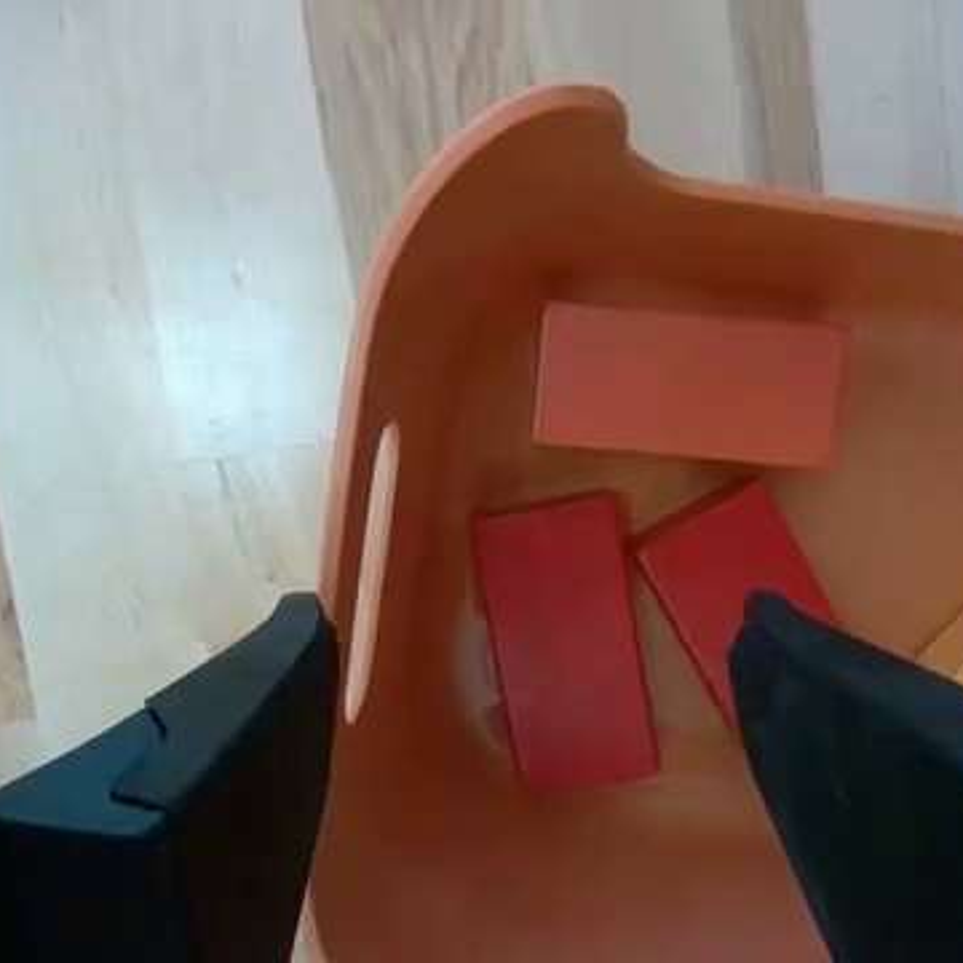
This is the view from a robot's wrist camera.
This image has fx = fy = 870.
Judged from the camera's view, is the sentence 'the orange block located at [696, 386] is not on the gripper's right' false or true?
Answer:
False.
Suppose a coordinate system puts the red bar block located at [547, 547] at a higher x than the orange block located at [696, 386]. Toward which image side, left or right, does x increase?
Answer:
Left.
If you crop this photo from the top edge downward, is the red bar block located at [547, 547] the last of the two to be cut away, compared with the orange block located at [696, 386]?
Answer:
Yes.
